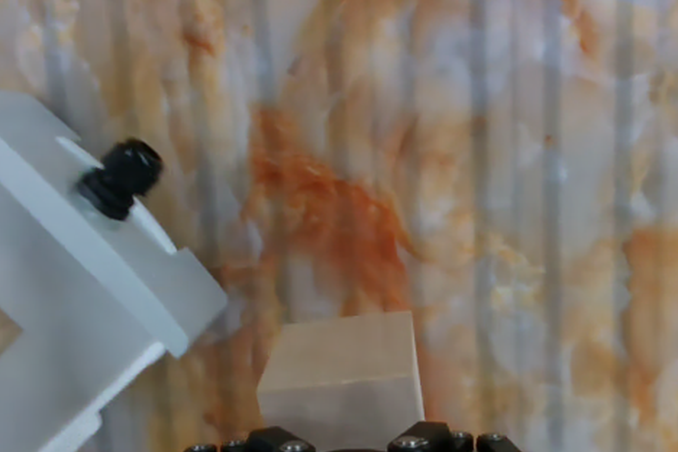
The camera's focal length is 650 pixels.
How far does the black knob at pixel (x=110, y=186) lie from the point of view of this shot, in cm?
30.6
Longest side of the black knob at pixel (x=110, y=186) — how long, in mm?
38
